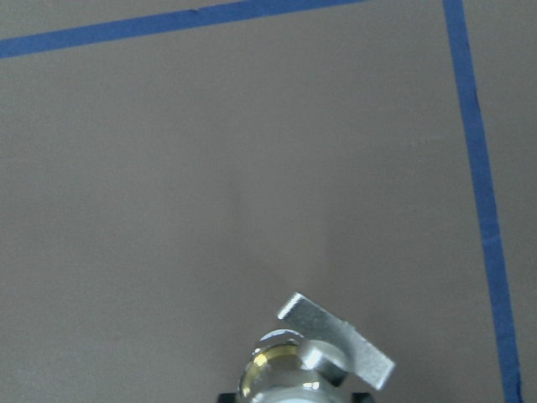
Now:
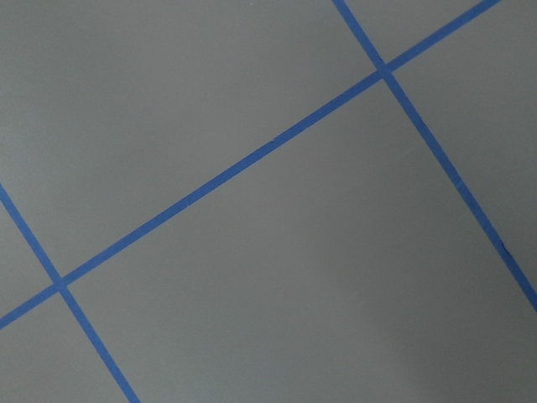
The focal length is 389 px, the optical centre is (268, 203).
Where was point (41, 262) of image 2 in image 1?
out of view
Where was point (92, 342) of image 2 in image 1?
out of view
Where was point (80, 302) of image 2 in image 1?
out of view
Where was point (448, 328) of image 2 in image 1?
out of view
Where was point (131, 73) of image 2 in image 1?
out of view
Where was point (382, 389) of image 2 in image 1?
out of view
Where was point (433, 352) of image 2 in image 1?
out of view
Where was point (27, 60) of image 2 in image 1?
out of view
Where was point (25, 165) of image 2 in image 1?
out of view
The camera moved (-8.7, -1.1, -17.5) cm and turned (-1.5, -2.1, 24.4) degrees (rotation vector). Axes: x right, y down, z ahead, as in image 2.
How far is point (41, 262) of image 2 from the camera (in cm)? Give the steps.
Same point in image 1: out of view, so can't triangulate
Estimated depth ≈ 41.0 cm
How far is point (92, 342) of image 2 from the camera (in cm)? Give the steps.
Same point in image 1: out of view, so can't triangulate
Estimated depth ≈ 41.0 cm
